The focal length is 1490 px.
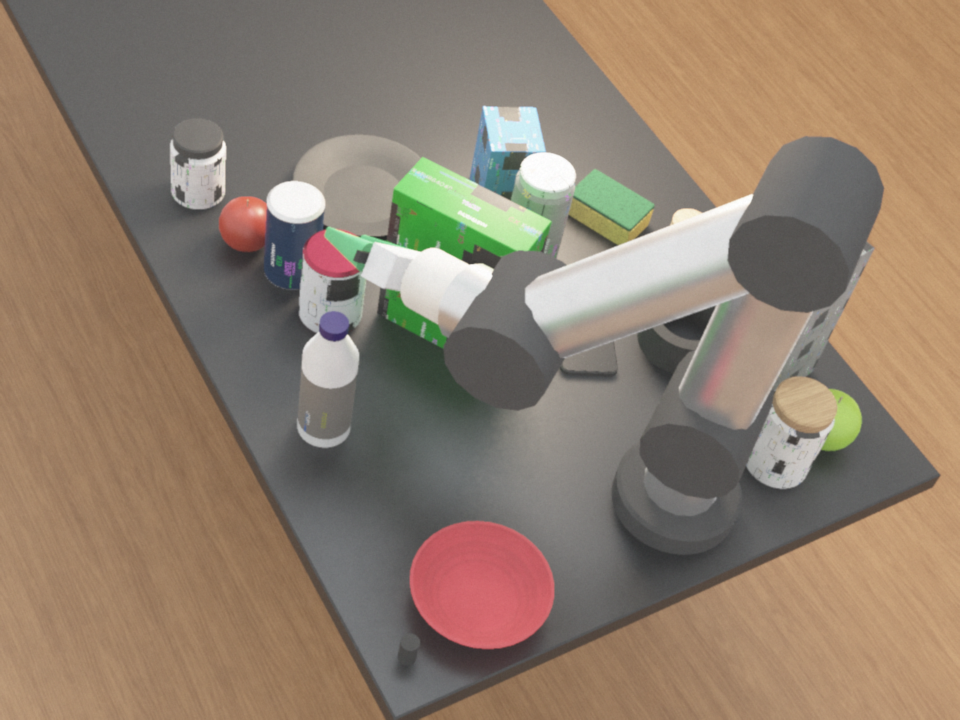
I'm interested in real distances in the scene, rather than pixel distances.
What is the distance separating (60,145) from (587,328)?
5.460ft

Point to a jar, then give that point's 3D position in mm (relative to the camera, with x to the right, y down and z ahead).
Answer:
(793, 432), at (338, 78, 1606)

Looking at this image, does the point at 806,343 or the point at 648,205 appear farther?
the point at 648,205

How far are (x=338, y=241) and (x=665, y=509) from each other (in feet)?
1.48

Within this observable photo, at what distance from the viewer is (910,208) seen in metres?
2.97

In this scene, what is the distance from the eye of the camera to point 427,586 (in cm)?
152.9

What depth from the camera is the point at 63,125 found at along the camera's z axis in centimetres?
278.0

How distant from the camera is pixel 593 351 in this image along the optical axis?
176.5 cm

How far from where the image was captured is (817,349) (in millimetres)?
1753

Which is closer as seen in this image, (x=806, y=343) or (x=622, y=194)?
(x=806, y=343)

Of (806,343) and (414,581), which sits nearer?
(414,581)

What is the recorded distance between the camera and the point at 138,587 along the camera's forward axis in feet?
7.22

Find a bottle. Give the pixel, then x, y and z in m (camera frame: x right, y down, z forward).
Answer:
(328,383), at (-0.157, 0.024, 1.546)

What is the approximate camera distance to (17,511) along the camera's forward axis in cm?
225.2

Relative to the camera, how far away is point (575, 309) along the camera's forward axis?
4.502ft

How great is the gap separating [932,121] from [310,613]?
69.43 inches

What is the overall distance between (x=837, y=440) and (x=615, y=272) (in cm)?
47.1

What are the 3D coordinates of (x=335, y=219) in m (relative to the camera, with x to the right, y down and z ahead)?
(-0.178, -0.173, 1.838)

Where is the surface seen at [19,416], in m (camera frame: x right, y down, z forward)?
(-0.729, 0.089, 2.360)
